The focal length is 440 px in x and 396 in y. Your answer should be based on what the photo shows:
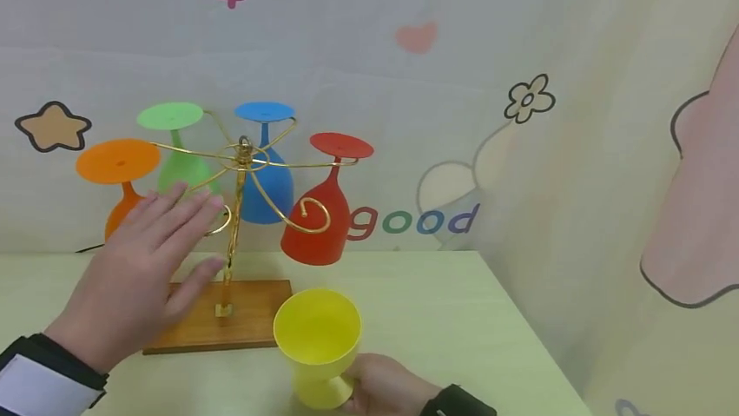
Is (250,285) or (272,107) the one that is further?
(250,285)

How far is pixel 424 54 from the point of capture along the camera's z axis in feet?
2.127

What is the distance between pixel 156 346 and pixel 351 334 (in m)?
0.300

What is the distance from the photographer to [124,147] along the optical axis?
415mm

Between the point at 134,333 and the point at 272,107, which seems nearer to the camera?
the point at 134,333

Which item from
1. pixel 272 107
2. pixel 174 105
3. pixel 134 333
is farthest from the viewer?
pixel 272 107

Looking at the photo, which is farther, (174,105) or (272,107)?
(272,107)

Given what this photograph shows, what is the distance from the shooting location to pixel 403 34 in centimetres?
62.2

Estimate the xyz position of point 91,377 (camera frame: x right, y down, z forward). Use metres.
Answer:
(-0.198, 0.135, 0.304)

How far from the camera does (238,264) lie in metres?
0.725

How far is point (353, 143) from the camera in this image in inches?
20.43

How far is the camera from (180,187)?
375 millimetres

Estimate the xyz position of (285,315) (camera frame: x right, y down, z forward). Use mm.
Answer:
(-87, 121, 453)

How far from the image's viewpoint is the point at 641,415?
2.012ft

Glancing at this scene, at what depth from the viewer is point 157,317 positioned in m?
0.325

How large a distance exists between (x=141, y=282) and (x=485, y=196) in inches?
26.21

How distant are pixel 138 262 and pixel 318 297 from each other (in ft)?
0.607

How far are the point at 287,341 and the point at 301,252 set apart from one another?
14.1 cm

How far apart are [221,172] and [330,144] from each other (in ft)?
0.441

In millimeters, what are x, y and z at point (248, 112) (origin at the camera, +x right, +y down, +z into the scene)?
(-153, -133, 544)

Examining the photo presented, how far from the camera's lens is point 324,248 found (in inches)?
22.49

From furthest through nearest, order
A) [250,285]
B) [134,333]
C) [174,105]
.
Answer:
1. [250,285]
2. [174,105]
3. [134,333]

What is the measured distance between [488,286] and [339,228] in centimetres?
39.4
